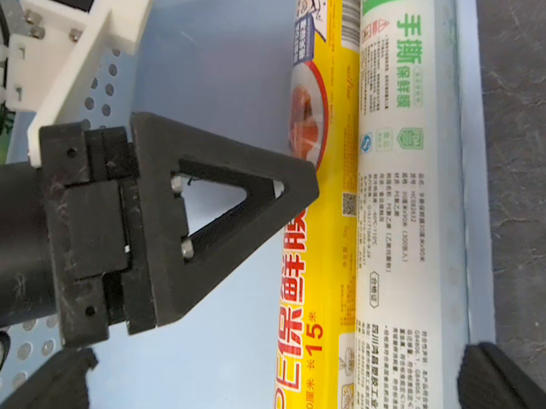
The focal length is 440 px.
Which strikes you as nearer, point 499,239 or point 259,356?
point 499,239

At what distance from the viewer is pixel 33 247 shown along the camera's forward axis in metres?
0.152

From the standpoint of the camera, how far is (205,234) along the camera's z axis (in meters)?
0.178

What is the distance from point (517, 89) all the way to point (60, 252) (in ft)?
0.725

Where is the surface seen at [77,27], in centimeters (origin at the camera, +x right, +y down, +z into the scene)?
(-8.1, -6.8, 17.3)

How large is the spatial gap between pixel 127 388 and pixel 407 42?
260 millimetres

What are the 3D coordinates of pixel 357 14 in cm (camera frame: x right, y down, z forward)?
(4.6, -9.8, 23.2)

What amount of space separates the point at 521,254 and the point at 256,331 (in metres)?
0.147

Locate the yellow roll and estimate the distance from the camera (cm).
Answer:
(320, 296), 21.8 cm

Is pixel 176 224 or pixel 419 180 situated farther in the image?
pixel 419 180

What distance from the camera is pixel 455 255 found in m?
0.191

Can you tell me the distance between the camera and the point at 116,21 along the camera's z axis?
0.575 feet

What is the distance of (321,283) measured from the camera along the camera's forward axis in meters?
0.218

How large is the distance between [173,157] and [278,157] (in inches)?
1.89

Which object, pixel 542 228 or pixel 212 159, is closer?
pixel 212 159

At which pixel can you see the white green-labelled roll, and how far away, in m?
[406, 227], 0.194 m

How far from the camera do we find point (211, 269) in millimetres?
165

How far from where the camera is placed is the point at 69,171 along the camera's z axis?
0.458 ft

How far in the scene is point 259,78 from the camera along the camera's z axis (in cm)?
29.0
